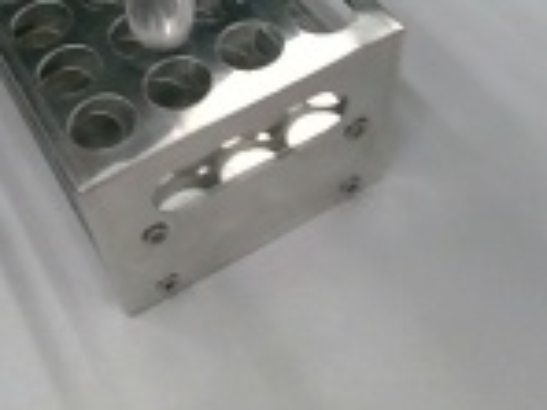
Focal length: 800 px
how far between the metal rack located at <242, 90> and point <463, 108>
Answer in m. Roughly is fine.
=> The vector from the metal rack located at <242, 90> to point <463, 108> has a length of 0.12 meters.
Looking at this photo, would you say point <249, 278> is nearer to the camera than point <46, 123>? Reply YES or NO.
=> NO.
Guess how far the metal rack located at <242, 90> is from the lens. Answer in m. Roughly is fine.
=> The distance from the camera to the metal rack located at <242, 90> comes out to 0.22 meters.
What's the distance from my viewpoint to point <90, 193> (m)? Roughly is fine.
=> In camera coordinates, point <90, 193> has a depth of 0.20 meters.
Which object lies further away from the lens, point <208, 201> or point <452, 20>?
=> As for point <208, 201> and point <452, 20>, the farther away is point <452, 20>.
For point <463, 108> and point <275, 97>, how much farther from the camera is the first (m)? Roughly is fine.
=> Compared with point <275, 97>, point <463, 108> is farther from the lens by 0.08 meters.
